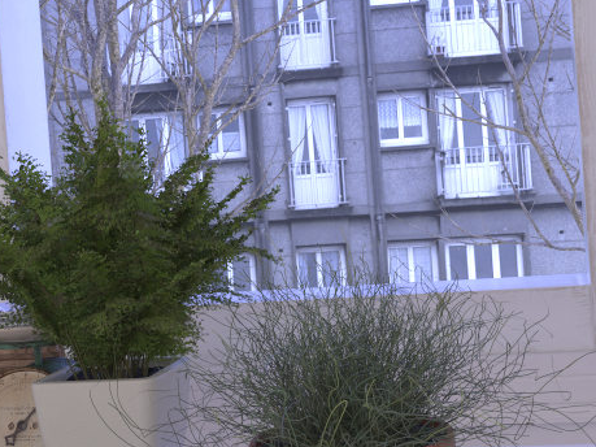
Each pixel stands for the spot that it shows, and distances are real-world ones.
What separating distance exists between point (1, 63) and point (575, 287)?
1.10 metres

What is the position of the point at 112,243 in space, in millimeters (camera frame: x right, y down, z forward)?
(-231, 25, 1453)

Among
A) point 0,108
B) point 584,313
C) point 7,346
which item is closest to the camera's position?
point 7,346

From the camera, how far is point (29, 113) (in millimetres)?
2209

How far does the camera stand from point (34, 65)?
7.36 feet

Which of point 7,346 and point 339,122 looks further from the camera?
point 339,122

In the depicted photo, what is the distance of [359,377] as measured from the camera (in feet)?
4.23

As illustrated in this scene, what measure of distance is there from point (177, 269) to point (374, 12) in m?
3.90

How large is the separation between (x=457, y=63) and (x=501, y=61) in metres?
0.20

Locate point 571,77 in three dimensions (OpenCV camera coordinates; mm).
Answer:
(1230, -656, 5094)

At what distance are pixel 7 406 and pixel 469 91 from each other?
12.7ft

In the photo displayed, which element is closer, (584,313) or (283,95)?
(584,313)

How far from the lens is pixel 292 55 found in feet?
17.6

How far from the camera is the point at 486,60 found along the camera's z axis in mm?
5167

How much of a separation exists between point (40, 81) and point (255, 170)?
3.17 meters

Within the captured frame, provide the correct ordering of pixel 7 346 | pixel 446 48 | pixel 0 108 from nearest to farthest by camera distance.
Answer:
pixel 7 346
pixel 0 108
pixel 446 48

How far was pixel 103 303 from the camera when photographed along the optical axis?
1.44 meters

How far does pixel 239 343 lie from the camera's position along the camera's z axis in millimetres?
2048

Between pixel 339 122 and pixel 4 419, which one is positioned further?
pixel 339 122

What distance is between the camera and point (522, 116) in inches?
135

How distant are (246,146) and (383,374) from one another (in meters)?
4.18

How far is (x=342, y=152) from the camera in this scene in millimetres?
5338

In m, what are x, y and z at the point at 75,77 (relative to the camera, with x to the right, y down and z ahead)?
(-1.07, -0.71, 5.59)
